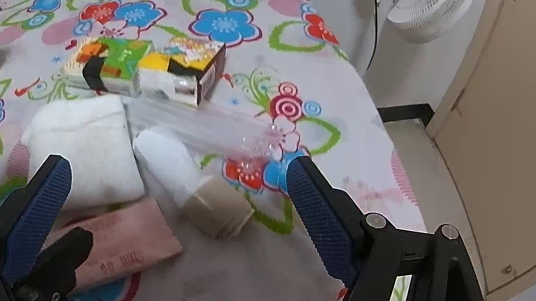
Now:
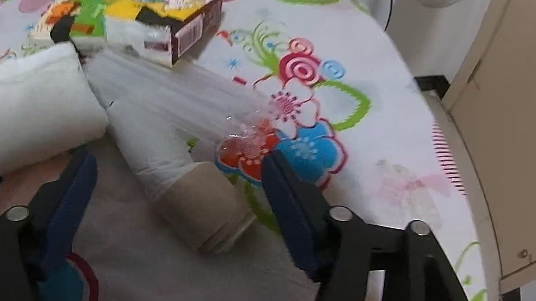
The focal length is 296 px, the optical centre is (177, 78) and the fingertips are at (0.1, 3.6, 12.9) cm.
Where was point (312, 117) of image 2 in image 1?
[294, 144]
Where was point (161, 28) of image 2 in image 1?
[189, 78]
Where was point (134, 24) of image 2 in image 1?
[165, 75]
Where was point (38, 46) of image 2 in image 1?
[69, 80]
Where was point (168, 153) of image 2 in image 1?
[189, 169]
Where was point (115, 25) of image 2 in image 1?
[148, 75]
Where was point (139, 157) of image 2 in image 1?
[169, 172]
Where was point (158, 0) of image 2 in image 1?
[178, 52]
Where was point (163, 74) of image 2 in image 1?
[187, 111]
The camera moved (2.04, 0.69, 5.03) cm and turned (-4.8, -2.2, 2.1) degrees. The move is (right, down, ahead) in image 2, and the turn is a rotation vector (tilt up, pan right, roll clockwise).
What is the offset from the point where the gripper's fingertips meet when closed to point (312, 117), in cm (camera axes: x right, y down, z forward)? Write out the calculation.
In image 1: (294, 144)
Lens distortion: too large to triangulate
Depth by eye ≈ 14.8 cm
Right of the camera ≈ 7.3 cm
Down from the camera ≈ 2.1 cm
From the fingertips = (right, down, depth) - fingertips = (7.3, 2.1, 14.8) - (0.1, 3.6, 12.9) = (7.2, -1.5, 1.9) cm
Would the fingertips close on that exact spot? no
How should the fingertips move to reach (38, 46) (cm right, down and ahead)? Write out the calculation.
In image 1: (69, 80)
Lens distortion: too large to triangulate
Depth by eye ≈ 20.7 cm
Right of the camera ≈ -10.7 cm
Down from the camera ≈ -2.5 cm
From the fingertips = (right, down, depth) - fingertips = (-10.7, -2.5, 20.7) - (0.1, 3.6, 12.9) = (-10.8, -6.1, 7.8) cm
Would the fingertips close on that exact spot? no
